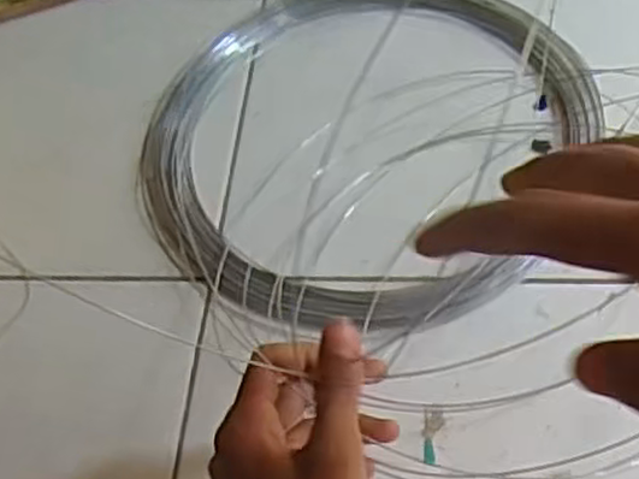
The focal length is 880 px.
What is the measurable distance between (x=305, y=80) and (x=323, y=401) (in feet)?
1.263

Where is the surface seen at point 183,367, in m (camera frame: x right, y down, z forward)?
(-0.088, 0.083, 0.583)

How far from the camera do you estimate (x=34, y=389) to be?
0.615 metres

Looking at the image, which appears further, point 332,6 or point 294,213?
point 332,6

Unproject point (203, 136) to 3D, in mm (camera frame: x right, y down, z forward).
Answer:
(-89, -80, 693)

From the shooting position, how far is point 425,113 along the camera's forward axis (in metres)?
0.643

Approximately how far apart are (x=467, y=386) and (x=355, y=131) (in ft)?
0.642

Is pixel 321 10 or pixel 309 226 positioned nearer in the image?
pixel 309 226

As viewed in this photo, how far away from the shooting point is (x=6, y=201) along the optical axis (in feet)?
2.248

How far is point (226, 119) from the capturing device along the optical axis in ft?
2.313

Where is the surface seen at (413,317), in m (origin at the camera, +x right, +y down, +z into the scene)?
(0.062, 0.051, 0.574)

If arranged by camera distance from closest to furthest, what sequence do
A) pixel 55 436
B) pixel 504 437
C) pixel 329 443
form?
pixel 329 443
pixel 504 437
pixel 55 436

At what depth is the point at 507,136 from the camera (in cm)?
63.9

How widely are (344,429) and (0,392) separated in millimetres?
310

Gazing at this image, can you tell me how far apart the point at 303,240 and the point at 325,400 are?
0.226 meters

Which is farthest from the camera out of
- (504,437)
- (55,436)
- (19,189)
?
(19,189)

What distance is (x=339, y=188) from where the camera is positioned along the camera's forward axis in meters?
0.615

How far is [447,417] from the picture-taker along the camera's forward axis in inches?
21.71

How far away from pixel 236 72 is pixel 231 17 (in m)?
0.075

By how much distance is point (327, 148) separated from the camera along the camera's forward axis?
62.1 cm

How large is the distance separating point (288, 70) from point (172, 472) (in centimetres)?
33.9

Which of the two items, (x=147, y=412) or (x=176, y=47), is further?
(x=176, y=47)

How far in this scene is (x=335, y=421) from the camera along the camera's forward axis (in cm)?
39.8
